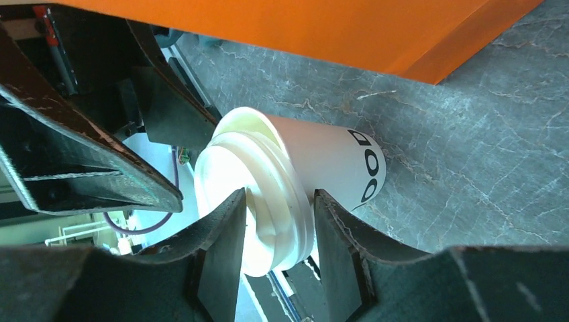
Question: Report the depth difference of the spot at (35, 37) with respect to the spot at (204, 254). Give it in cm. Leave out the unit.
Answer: 8.5

